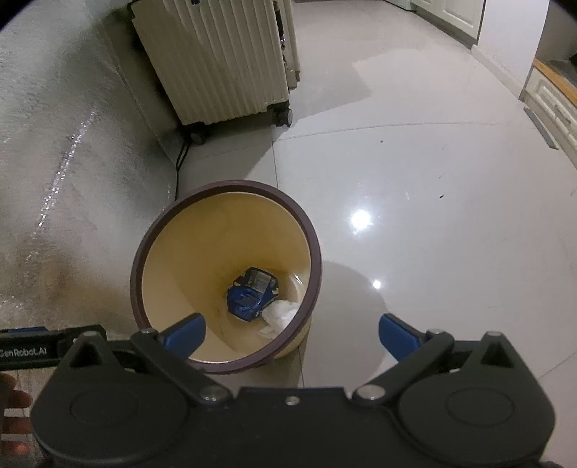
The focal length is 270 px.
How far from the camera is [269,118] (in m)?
0.796

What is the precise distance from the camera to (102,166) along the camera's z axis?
0.372 metres

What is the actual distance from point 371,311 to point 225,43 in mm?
714

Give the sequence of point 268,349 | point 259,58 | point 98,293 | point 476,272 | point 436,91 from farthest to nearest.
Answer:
point 436,91 → point 259,58 → point 476,272 → point 98,293 → point 268,349

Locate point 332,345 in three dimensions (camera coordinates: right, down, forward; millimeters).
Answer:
(72, 184, 491)

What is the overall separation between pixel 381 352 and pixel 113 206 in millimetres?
572

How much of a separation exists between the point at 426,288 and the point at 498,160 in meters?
0.527

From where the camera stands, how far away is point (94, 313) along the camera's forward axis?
32.2 cm

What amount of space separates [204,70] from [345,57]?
0.720 m

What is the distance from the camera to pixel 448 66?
895mm

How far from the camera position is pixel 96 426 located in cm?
3.5

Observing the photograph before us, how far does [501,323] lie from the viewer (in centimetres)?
44.5

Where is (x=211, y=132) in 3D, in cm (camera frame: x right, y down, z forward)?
(-27.8, -39.4, 80.4)

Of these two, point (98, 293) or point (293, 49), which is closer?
point (98, 293)

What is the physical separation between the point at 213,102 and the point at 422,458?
2.714 feet

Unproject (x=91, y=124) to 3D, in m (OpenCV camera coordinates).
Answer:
(-0.360, -0.224, 0.335)

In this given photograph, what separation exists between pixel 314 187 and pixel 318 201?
44 mm

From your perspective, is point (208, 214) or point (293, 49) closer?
point (208, 214)

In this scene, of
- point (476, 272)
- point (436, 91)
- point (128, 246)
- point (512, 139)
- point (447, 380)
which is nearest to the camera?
point (447, 380)

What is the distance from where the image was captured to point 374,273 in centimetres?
53.9

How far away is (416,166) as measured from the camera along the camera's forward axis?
2.116 ft

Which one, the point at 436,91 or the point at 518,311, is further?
the point at 436,91

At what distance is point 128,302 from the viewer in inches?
16.35
